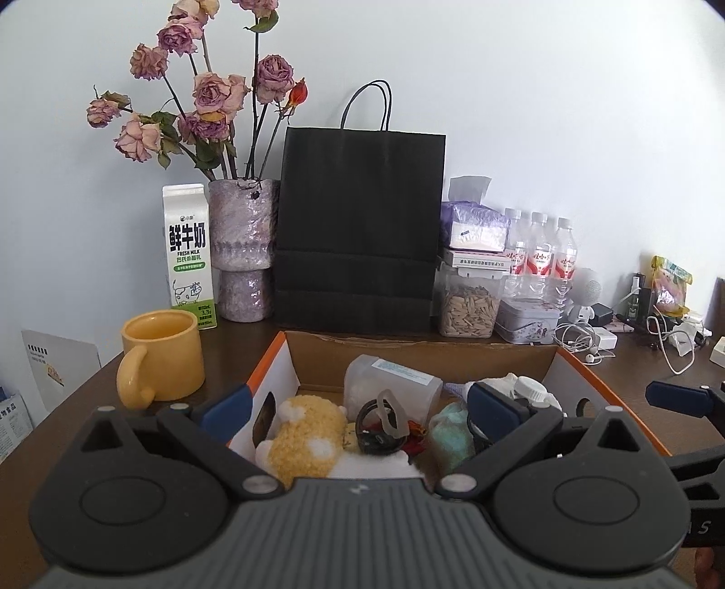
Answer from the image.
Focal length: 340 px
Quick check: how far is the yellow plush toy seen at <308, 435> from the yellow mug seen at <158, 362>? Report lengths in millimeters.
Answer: 194 millimeters
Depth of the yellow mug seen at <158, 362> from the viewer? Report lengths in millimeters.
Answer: 301 millimeters
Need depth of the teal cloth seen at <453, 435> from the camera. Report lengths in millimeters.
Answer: 245 millimeters
